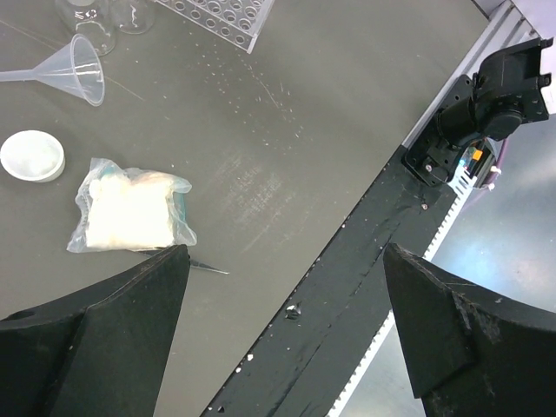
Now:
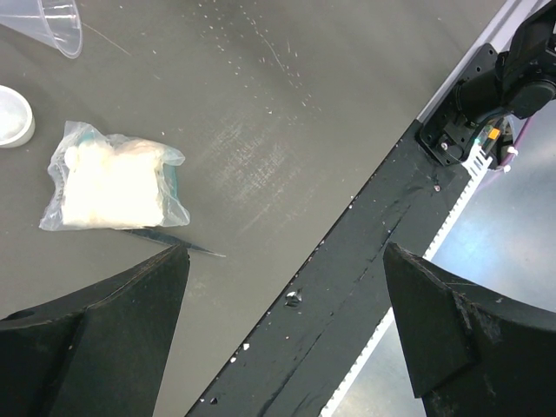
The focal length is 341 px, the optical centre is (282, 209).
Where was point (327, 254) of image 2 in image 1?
[323, 269]
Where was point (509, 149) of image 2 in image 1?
[492, 169]
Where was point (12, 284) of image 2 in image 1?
[42, 300]
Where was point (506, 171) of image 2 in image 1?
[490, 189]
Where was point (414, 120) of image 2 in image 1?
[400, 145]
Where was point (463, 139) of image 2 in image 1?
[447, 161]
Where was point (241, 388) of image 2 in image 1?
[246, 397]
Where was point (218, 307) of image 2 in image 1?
[223, 320]
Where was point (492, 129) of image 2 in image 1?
[475, 151]
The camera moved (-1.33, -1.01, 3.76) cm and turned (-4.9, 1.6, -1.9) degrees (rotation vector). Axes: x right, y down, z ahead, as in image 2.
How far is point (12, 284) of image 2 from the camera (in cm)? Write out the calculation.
Match in image 1: (42, 300)
Lens distortion: small
Corrected for the turn = (42, 300) rotated by (4.9, -1.6, 1.9) degrees = (30, 263)
Shift in y = 263 - 284 = -21 px
Pixels from centre = 263 - 209 = 54 px
Depth = (focal length · move down - pixels from centre · move ahead) / shift = (341 · (-1.01) - 54 · 3.76) / (-21) = (-344.41 - 203.04) / (-21) = -547.45 / (-21) = 26.1 cm
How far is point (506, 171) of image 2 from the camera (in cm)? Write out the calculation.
Match in image 1: (490, 189)
Lens distortion: small
Corrected for the turn = (490, 189) rotated by (4.9, -1.6, 1.9) degrees = (480, 167)
Shift in x = 480 - 506 = -26 px
Pixels from centre = 480 - 282 = 198 px
Depth = (focal length · move right - pixels from centre · move ahead) / shift = (341 · (-1.33) - 198 · 3.76) / (-26) = (-453.53 - 744.48) / (-26) = -1198.01 / (-26) = 46.1 cm
